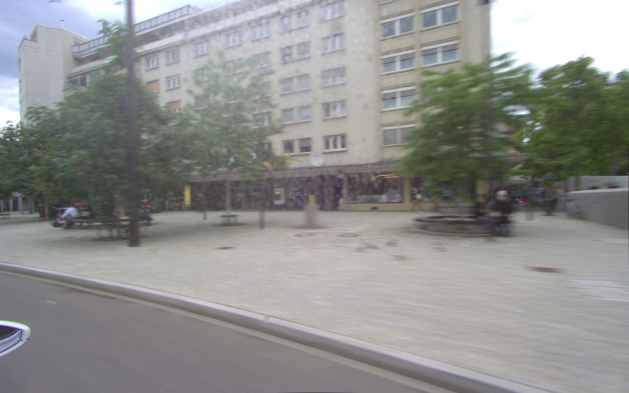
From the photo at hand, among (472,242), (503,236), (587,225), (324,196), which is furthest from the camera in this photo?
(324,196)

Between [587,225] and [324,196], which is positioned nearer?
[587,225]

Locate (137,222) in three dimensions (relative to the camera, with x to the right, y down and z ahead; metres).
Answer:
(-5.82, 0.62, 10.53)

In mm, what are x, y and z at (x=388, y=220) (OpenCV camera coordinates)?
(4054, 961, 17751)

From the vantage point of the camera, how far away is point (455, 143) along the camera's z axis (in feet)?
38.2

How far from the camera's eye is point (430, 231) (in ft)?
41.6

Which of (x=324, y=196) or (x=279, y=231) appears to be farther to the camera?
(x=324, y=196)

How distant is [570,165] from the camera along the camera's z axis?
2041 centimetres

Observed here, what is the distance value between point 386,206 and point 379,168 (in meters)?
3.05

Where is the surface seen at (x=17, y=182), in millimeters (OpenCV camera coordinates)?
(-22520, -1432, 24394)

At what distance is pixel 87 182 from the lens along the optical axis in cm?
1069

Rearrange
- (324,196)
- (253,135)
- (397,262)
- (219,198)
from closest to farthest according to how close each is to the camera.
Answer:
(397,262)
(253,135)
(324,196)
(219,198)

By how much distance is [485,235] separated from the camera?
1089 centimetres

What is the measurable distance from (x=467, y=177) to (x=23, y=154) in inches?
1223

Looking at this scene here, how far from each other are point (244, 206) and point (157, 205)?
839cm

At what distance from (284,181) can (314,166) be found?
384 centimetres

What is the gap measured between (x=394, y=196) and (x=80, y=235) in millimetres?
20723

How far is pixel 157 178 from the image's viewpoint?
468 inches

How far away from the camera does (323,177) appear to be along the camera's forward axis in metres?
28.9

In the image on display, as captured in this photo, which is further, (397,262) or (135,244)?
(135,244)

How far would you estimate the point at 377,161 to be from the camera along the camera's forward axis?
1027 inches

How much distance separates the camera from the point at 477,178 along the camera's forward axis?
1147 centimetres

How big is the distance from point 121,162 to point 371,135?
19491mm
